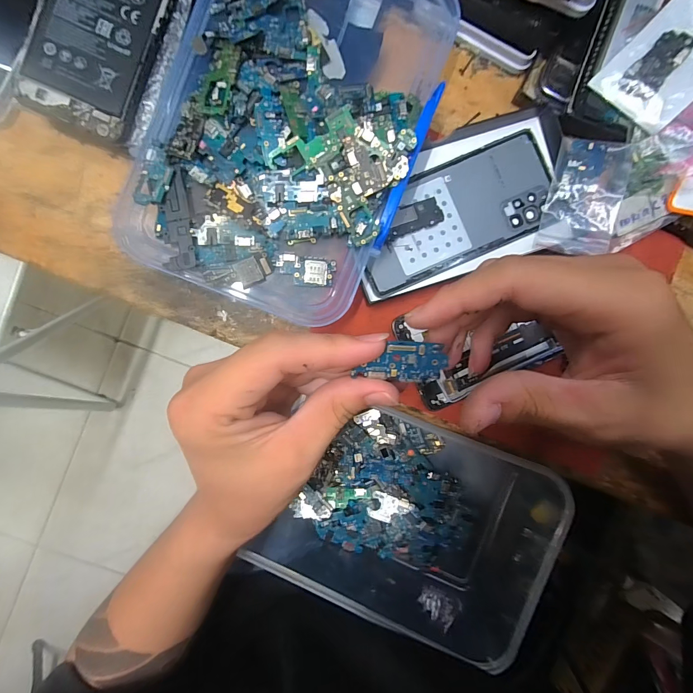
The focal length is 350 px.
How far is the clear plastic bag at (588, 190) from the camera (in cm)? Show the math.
Opposite edges: (598, 141), (570, 255)
True span ≈ 8.6 cm
Apparent span = √((598 − 570)² + (255 − 141)²) = 117 px
Depth = focal length × true span / apparent span = 350 × 8.6 / 117 = 25.7 cm
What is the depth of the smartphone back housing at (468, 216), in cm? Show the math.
Opposite edges: (367, 266), (548, 192)
True span ≈ 14.8 cm
Apparent span = √((548 − 367)² + (266 − 192)²) = 196 px
Depth = focal length × true span / apparent span = 350 × 14.8 / 196 = 26.4 cm
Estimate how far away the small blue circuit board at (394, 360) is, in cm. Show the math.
Opposite edges: (352, 369), (440, 373)
True span ≈ 4.2 cm
Apparent span = √((440 − 352)² + (373 − 369)²) = 88 px
Depth = focal length × true span / apparent span = 350 × 4.2 / 88 = 16.7 cm
